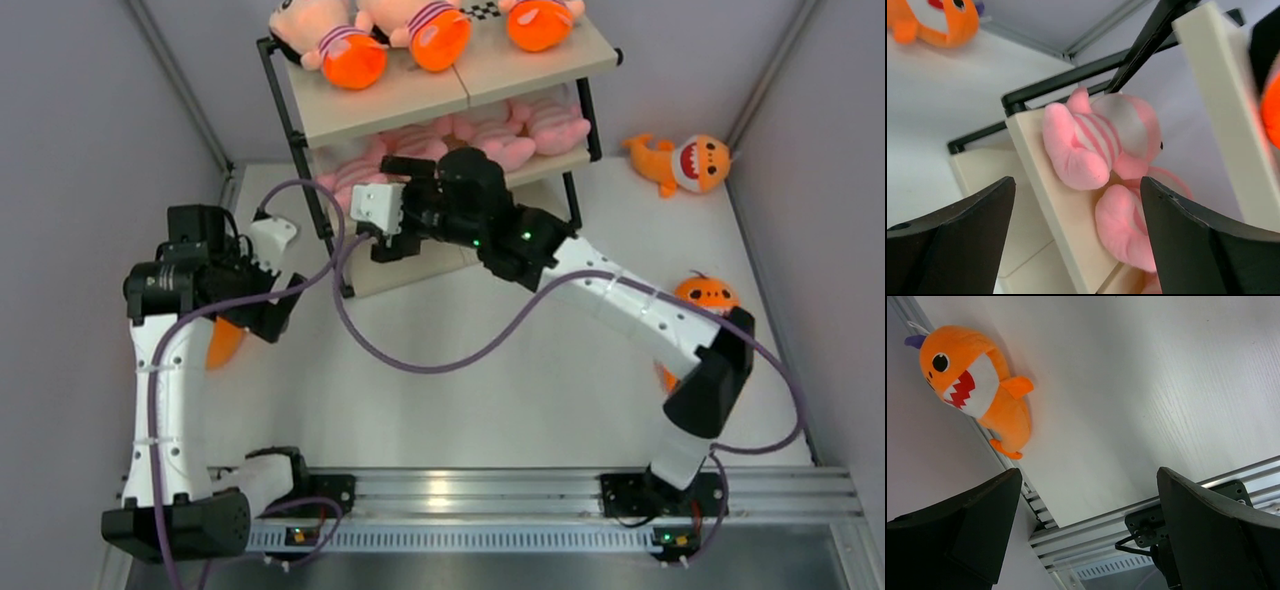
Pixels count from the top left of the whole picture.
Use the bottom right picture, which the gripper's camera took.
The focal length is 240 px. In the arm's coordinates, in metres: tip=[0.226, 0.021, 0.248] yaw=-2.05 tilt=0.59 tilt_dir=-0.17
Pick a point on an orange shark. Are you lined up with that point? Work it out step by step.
Orange shark: pixel (974, 388)
Spot straight below the gripper: (1121, 410)
Error right in the picture: about -0.179 m
Error up in the picture: about 0.040 m
Picture right, in the arm's axes = (cos(yaw), sin(yaw)) = (cos(-2.05), sin(-2.05)) = (-0.461, -0.887)
Picture up, in the arm's axes = (-sin(yaw), cos(yaw)) = (0.887, -0.461)
Move = error right * picture right + error up * picture up = -0.179 * (-0.461, -0.887) + 0.040 * (0.887, -0.461) = (0.118, 0.140) m
New position = tip + move = (0.226, 0.021) + (0.118, 0.140) = (0.344, 0.161) m
Length of the move = sqrt(0.118^2 + 0.140^2) = 0.183 m
Lined up (within 0.02 m)? 0.183 >= 0.02, so no
